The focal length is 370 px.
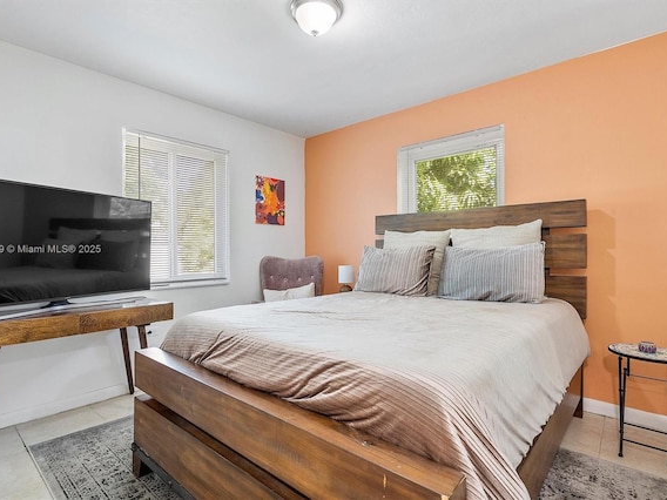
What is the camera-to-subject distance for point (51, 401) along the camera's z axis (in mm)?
2478

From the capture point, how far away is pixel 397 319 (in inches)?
70.1

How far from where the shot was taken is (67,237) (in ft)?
7.60

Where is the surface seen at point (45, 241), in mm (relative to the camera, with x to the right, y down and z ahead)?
(-1768, -54, 2210)

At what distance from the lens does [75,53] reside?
247 centimetres

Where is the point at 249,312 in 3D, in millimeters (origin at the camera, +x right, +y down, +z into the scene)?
(-445, 332, 1928)

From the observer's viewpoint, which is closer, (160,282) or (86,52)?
(86,52)

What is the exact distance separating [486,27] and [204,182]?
2562 mm

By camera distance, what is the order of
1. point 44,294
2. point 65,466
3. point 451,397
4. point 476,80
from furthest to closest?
1. point 476,80
2. point 44,294
3. point 65,466
4. point 451,397

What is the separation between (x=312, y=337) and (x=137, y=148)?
8.16 ft

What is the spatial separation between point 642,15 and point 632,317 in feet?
5.96

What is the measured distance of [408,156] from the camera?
357 centimetres

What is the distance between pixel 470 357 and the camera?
1170 millimetres

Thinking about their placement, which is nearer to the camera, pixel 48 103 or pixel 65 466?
pixel 65 466

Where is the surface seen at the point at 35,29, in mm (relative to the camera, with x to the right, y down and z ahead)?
(-1822, -1347, 2205)

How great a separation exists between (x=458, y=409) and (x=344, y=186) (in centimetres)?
327

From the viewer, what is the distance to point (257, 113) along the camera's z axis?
3.58 meters

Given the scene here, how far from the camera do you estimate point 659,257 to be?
2.32 m

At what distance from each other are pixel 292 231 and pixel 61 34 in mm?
2613

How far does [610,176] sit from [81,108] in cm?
375

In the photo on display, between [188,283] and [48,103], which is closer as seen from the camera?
[48,103]

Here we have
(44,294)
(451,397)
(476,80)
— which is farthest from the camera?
(476,80)

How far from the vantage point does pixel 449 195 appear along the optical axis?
3.33 m
